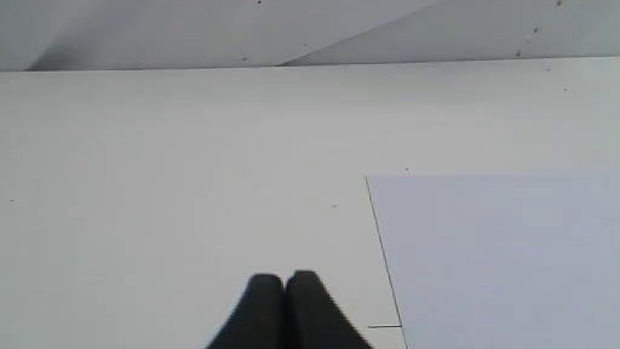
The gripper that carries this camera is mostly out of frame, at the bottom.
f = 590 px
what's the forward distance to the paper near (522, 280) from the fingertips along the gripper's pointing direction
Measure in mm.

242mm

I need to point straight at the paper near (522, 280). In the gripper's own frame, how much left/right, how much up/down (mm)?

right: 157mm and down: 126mm

